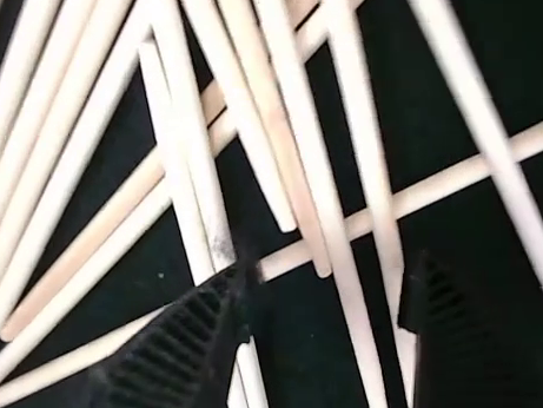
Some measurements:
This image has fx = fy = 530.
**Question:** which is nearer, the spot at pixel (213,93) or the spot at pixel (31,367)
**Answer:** the spot at pixel (213,93)

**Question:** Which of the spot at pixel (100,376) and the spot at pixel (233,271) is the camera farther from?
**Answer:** the spot at pixel (233,271)

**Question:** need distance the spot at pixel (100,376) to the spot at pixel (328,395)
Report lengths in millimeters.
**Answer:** about 86 millimetres

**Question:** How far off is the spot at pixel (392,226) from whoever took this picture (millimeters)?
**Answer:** about 133 millimetres

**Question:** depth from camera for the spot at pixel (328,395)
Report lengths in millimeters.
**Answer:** about 161 millimetres

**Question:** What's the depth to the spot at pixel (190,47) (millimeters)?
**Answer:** about 122 millimetres

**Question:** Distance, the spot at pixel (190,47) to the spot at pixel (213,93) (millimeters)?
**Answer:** about 11 millimetres

